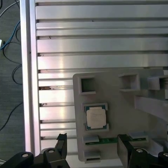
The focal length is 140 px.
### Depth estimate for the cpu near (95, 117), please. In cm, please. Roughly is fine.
about 31 centimetres

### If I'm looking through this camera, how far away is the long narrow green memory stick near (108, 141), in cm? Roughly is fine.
about 31 centimetres

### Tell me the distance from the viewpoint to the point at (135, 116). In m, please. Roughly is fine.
about 0.33 metres

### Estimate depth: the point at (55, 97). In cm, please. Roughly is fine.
about 33 centimetres

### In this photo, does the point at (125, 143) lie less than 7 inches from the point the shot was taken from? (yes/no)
yes

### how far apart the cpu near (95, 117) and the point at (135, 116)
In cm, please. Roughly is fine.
about 10 centimetres

